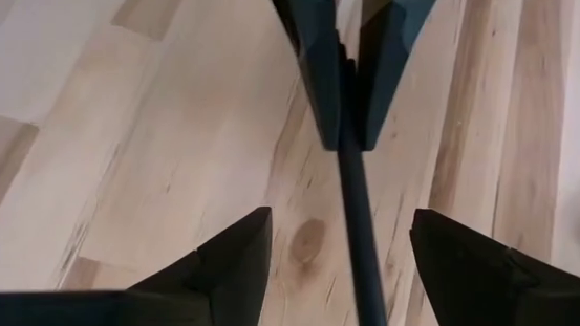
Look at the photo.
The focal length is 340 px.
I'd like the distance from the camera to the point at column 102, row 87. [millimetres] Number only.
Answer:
197
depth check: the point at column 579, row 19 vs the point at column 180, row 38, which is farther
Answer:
point at column 579, row 19
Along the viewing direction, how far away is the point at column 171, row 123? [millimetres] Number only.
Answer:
197
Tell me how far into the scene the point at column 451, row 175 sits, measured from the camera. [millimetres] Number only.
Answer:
209
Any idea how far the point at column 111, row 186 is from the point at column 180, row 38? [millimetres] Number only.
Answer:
94
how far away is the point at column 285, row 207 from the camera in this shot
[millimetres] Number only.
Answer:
194
